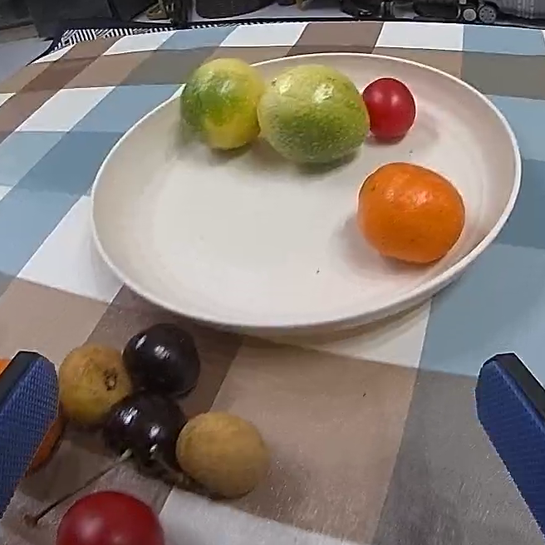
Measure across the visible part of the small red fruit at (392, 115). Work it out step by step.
Physical size ≈ 3.1 cm
Endpoints: (383, 77), (398, 140)
Size in pixels = √((398 − 383)² + (140 − 77)²) = 65 px
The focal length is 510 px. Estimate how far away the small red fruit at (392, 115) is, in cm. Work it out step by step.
Depth = focal length × physical size / size in pixels = 510 × 3.1 / 65 = 24.3 cm
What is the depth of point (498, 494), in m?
0.116
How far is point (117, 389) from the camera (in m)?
0.148
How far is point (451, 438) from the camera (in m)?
0.133
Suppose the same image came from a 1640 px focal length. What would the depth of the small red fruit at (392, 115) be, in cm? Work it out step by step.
Depth = focal length × physical size / size in pixels = 1640 × 3.1 / 65 = 78.2 cm
